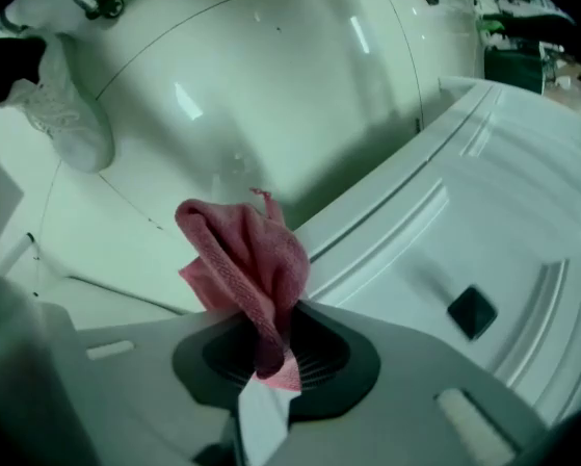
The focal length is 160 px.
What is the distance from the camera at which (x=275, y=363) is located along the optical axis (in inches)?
3.74

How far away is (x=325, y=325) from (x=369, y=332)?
0.070 ft

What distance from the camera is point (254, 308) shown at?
0.09m

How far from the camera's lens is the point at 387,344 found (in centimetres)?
5.2

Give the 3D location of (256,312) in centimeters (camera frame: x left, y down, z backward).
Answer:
(2.0, 4.7, -8.7)

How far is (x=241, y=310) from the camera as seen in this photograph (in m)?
0.09

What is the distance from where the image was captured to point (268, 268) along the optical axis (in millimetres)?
92

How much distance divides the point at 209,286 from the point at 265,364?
0.232ft

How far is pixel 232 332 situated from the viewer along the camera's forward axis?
7.1 centimetres

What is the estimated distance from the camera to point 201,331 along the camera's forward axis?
6.0cm

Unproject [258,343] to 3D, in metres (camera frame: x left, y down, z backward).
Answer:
(0.020, 0.074, -0.092)

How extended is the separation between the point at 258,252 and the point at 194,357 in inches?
2.43

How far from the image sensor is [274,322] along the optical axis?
0.315 ft

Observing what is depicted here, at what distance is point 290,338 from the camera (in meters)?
0.10

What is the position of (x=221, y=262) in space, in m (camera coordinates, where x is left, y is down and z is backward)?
(0.037, 0.017, -0.081)
